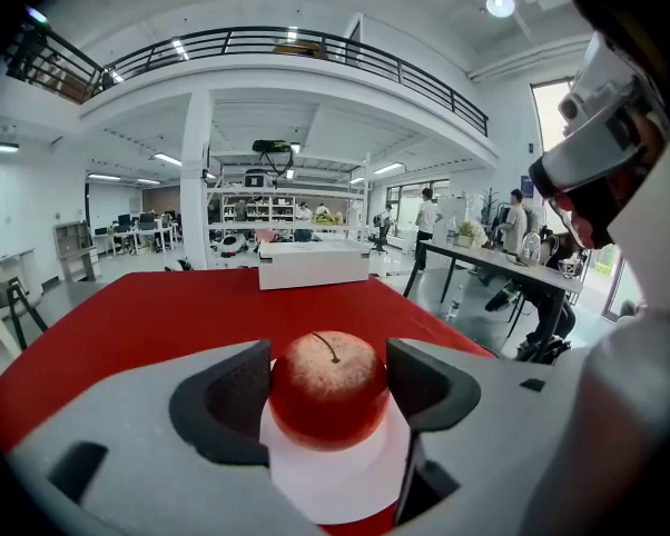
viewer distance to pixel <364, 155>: 403cm
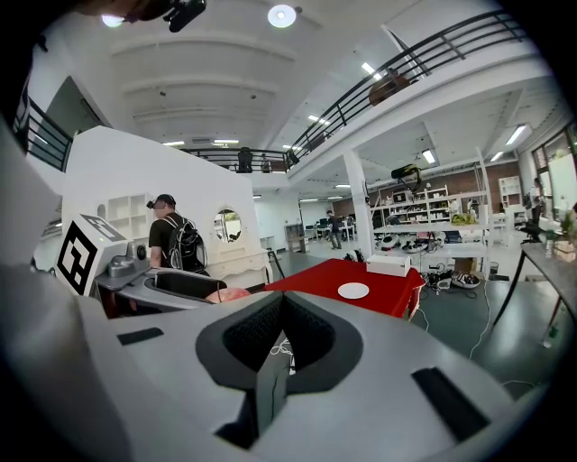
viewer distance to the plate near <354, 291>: 61cm
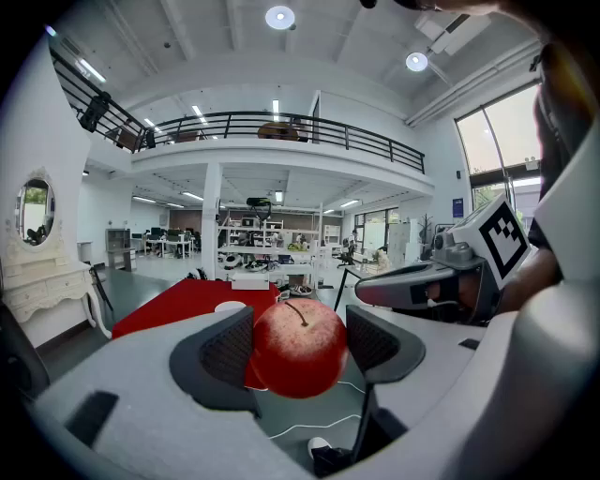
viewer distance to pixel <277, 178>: 381cm
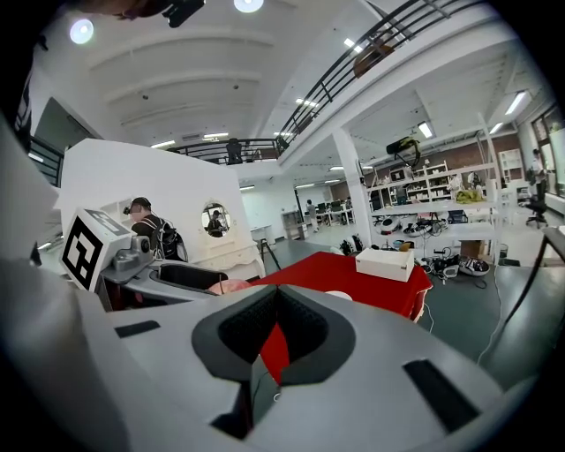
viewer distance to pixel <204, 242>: 193cm
